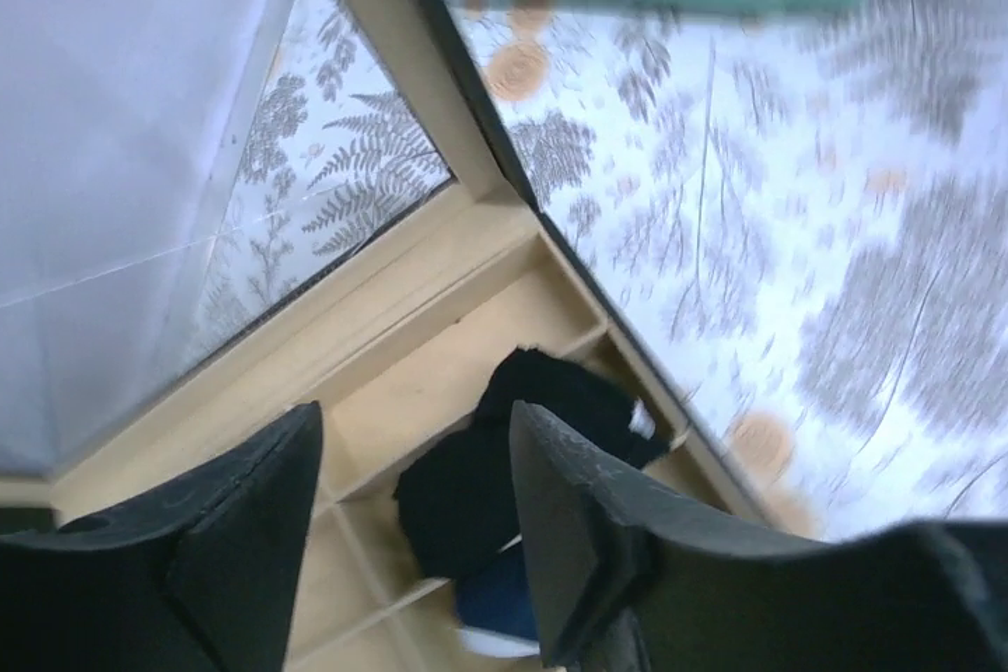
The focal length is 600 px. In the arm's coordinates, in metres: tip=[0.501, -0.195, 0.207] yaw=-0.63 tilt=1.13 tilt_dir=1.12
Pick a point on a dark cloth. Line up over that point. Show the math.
Dark cloth: pixel (455, 497)
Spot straight below the gripper: (541, 449)
Gap right in the image ≈ -0.034 m
Gap up in the image ≈ -0.023 m
Image right, in the arm's axes = (cos(yaw), sin(yaw)) = (cos(-0.63), sin(-0.63)) = (0.808, -0.589)
Image up, in the arm's axes = (-sin(yaw), cos(yaw)) = (0.589, 0.808)
Move = gap right × image right + gap up × image up = -0.034 × (0.808, -0.589) + (-0.023) × (0.589, 0.808) = (-0.041, 0.001) m
New position = tip + move = (0.501, -0.195) + (-0.041, 0.001) = (0.460, -0.194) m
Length of the move = √((-0.041)² + 0.001²) = 0.041 m
Lined up already (within 0.02 m)? 0.041 ≥ 0.02, so no
